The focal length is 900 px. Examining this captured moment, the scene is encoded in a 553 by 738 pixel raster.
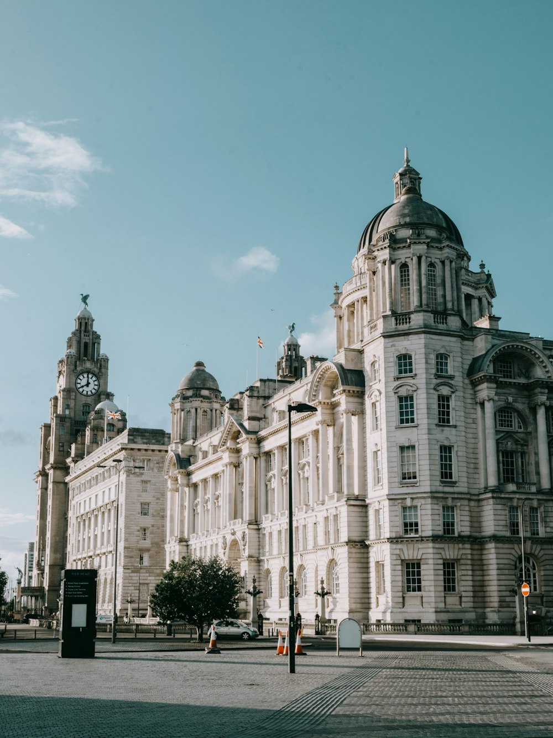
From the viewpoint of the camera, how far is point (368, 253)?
7044 centimetres

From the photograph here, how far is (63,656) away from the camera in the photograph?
123ft

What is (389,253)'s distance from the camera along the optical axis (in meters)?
67.8

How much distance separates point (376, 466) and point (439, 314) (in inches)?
475

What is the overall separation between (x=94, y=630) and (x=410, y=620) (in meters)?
29.0

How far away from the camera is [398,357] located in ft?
214

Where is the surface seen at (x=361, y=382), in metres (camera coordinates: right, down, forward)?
(6.56, 1.02, 68.75)

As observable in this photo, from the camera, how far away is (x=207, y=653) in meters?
40.2

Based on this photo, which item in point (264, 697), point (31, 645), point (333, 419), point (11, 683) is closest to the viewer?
point (264, 697)

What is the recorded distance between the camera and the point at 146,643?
5075 centimetres

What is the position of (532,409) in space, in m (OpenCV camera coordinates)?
(19.14, 3.06, 67.00)

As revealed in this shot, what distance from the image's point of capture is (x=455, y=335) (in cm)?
6556

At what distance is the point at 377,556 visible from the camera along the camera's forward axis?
64.4m

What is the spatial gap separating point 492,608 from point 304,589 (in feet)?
67.2

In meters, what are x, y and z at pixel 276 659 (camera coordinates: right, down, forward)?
(-0.01, 11.81, 36.50)

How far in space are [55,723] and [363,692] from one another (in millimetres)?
8877

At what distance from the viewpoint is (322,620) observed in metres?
68.1

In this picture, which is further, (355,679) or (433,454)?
(433,454)

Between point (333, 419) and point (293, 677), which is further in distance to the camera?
point (333, 419)

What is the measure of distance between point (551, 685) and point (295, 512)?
180 ft

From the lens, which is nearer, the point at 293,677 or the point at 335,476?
the point at 293,677

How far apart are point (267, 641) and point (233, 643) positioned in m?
4.14

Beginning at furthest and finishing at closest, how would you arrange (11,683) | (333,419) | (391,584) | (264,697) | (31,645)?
(333,419) > (391,584) > (31,645) > (11,683) > (264,697)
